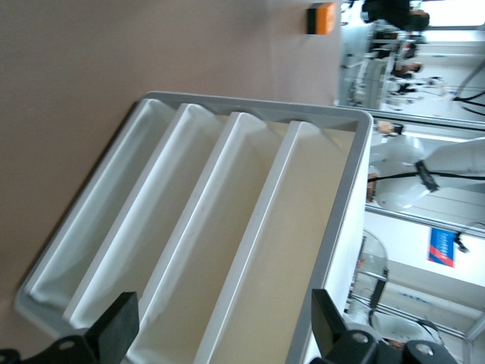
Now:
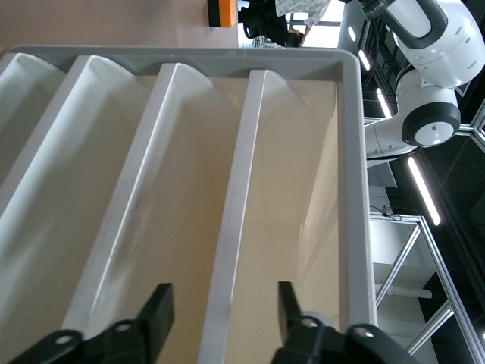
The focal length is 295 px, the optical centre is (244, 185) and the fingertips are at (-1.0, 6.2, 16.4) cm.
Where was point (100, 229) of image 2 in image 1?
[177, 222]
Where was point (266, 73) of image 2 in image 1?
[301, 125]
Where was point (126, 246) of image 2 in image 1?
[191, 234]
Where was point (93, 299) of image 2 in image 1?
[169, 261]
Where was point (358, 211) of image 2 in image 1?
[330, 240]
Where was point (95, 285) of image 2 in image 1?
[171, 254]
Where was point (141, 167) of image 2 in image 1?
[206, 186]
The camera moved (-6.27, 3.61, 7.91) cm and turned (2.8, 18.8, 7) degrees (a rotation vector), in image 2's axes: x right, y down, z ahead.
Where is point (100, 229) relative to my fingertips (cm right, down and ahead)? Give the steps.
Match in image 1: (177, 222)
Lens distortion: small
With the camera's turn undone = (177, 222) rotated by (-2.8, -18.8, -7) degrees = (69, 259)
Shift in x = 69 - 100 = -31 px
Pixels from centre = 69 - 244 = -175 px
Depth = (focal length * move right - pixels from centre * move ahead) / shift = (295 * (-6.27) - (-175) * 7.91) / (-31) = (-1849.65 - (-1384.25)) / (-31) = -465.4 / (-31) = 15.0 cm
Right of the camera = (x - centre x) * depth / focal length = (100 - 244) * 15.0 / 295 = -7.3 cm
Down from the camera = (y - centre y) * depth / focal length = (229 - 185) * 15.0 / 295 = 2.2 cm
Offset = (right, down, depth) - fingertips = (-7.3, 2.2, 15.0) - (-1.0, 6.2, 16.4) = (-6.3, -4.0, -1.4) cm
Between the fingers? no
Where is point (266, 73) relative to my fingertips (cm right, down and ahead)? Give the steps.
Match in image 1: (301, 125)
Lens distortion: small
With the camera's turn undone = (301, 125) rotated by (-2.8, -18.8, -7) degrees = (197, 140)
Shift in x = 197 - 266 = -69 px
Pixels from centre = 197 - 244 = -47 px
Depth = (focal length * move right - pixels from centre * move ahead) / shift = (295 * (-6.27) - (-47) * 7.91) / (-69) = (-1849.65 - (-371.77)) / (-69) = -1477.88 / (-69) = 21.4 cm
Right of the camera = (x - centre x) * depth / focal length = (266 - 244) * 21.4 / 295 = 1.6 cm
Down from the camera = (y - centre y) * depth / focal length = (73 - 185) * 21.4 / 295 = -8.1 cm
Offset = (right, down, depth) - fingertips = (1.6, -8.1, 21.4) - (-1.0, 6.2, 16.4) = (2.6, -14.3, 5.0) cm
Between the fingers? no
